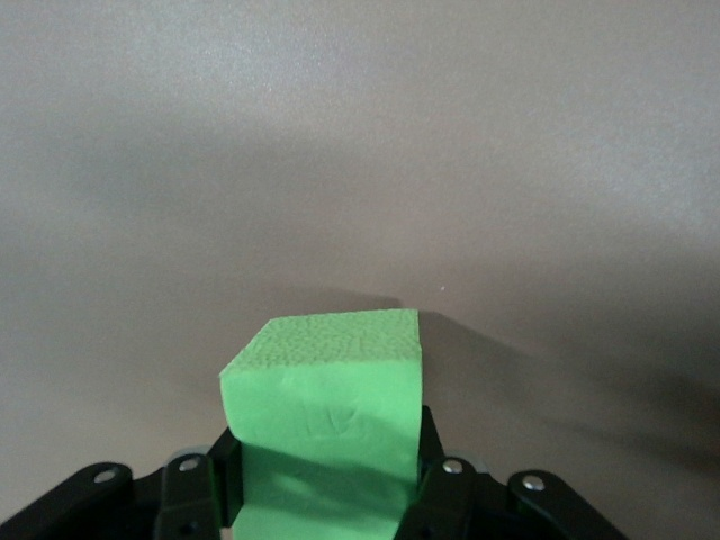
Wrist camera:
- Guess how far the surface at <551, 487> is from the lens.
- Approximately 4.1 in.
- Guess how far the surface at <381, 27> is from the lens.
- Approximately 6.6 in.
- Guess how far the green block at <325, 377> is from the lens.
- Approximately 4.8 in.
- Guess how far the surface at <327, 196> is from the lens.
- Approximately 7.3 in.
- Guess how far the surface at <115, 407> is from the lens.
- Approximately 9.0 in.
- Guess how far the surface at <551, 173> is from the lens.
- Approximately 6.6 in.
